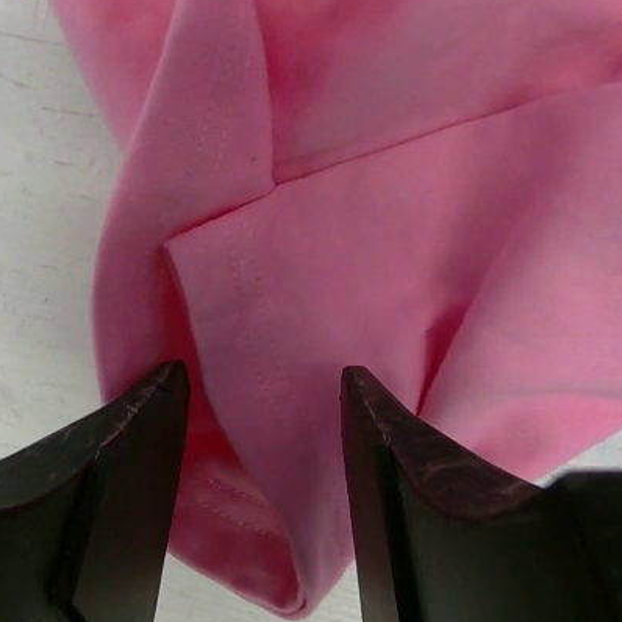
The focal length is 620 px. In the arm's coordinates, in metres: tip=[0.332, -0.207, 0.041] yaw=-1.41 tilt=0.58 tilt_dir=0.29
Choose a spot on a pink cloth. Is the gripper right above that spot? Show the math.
Pink cloth: at (474, 163)
Spot straight below the gripper: (265, 366)
Offset right in the picture ≈ 0.050 m
Offset up in the picture ≈ 0.050 m
Picture right, in the arm's axes = (cos(yaw), sin(yaw)) = (cos(-1.41), sin(-1.41)) = (0.160, -0.987)
Picture up, in the arm's axes = (-sin(yaw), cos(yaw)) = (0.987, 0.160)
Move = offset right × picture right + offset up × picture up = 0.050 × (0.160, -0.987) + 0.050 × (0.987, 0.160) = (0.057, -0.041) m
Goal = tip + move = (0.332, -0.207) + (0.057, -0.041) = (0.389, -0.248) m
Length of the move = √(0.057² + (-0.041)²) = 0.070 m
Lined up (within 0.02 m)? 0.070 ≥ 0.02, so no
